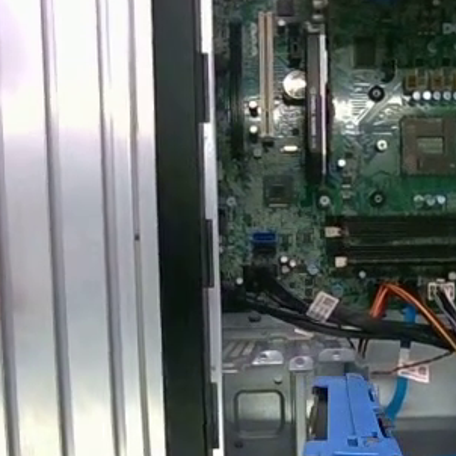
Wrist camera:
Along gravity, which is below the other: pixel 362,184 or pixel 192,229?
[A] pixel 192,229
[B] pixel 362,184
B
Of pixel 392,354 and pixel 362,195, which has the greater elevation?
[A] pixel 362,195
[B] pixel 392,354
B
